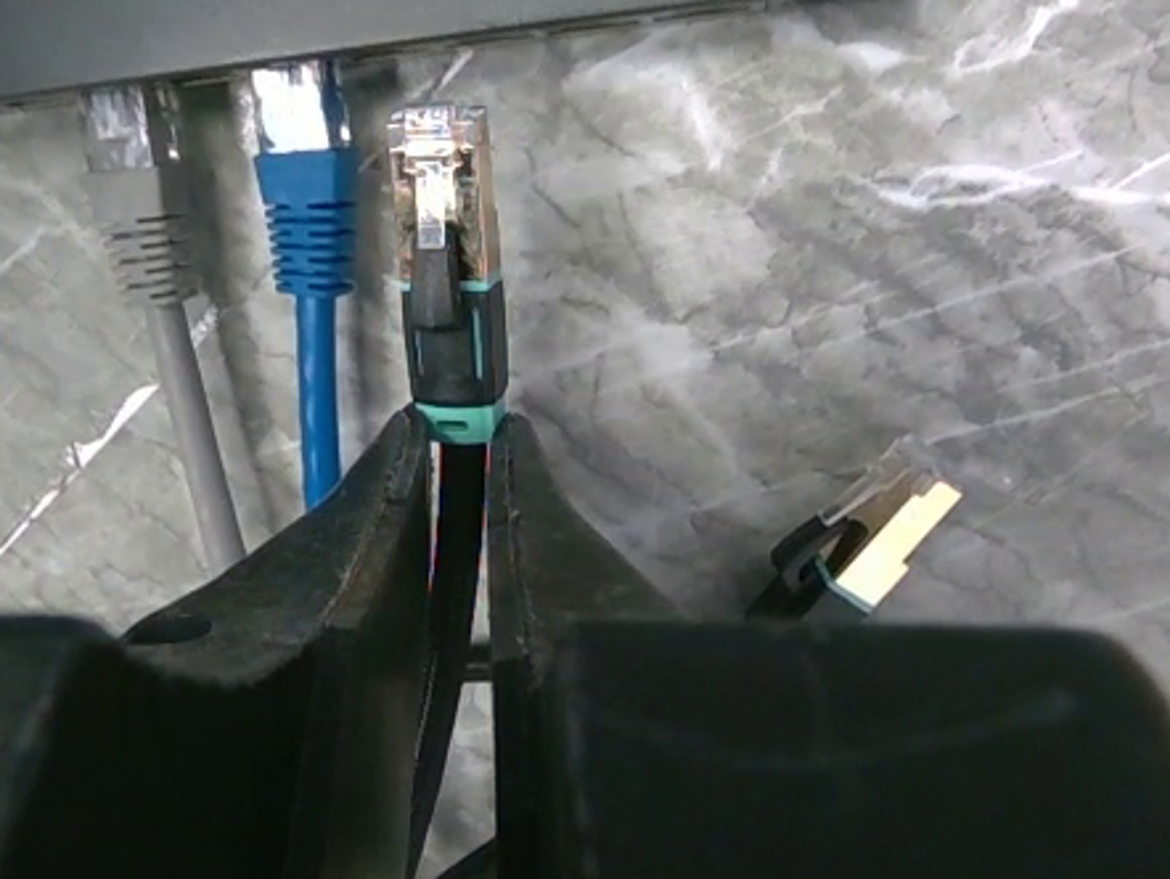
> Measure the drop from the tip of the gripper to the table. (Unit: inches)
around 0.8 in
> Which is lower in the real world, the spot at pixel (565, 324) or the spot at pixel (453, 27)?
the spot at pixel (565, 324)
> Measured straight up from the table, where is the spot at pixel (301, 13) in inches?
around 1.0 in
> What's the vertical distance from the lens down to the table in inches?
around 6.2 in
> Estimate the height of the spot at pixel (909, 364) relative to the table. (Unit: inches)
around 0.0 in
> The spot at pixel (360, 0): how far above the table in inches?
around 1.0 in
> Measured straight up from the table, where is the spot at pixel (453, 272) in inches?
around 1.4 in
